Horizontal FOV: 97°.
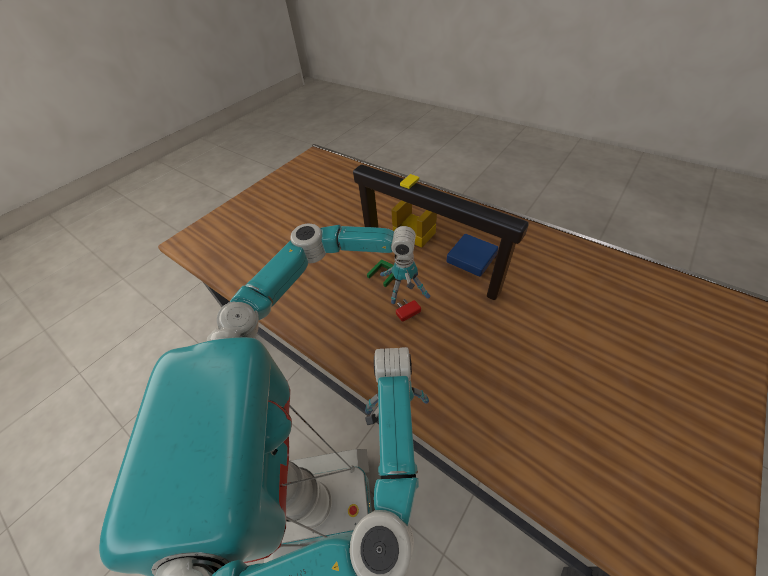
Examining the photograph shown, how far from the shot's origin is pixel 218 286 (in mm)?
1443

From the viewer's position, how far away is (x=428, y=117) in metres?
4.225

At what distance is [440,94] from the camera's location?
14.061ft

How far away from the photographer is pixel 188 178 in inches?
146.06

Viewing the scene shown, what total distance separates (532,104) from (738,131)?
5.788ft

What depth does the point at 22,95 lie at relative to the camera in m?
2.977

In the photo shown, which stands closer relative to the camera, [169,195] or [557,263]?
[557,263]

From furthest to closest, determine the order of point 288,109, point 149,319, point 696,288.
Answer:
1. point 288,109
2. point 149,319
3. point 696,288

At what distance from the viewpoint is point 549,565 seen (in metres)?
1.460

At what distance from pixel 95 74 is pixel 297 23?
2820 mm

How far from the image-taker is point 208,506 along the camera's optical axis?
0.566m

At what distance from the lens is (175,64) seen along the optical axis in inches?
148.94

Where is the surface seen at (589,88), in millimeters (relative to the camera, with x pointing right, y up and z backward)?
(2020, 1961, -3328)

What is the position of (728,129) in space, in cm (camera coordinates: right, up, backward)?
(298.3, 137.2, -293.1)

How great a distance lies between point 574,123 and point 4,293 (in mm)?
5501

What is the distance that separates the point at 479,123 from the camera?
158.68 inches

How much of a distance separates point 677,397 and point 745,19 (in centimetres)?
327.5

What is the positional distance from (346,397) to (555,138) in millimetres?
3609

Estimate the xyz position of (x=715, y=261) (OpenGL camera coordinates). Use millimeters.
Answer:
(2400, 192, -2451)

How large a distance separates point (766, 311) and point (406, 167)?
2925 millimetres

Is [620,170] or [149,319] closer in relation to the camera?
[149,319]

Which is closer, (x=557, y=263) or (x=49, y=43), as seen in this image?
(x=557, y=263)

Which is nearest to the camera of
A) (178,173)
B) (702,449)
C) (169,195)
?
(702,449)
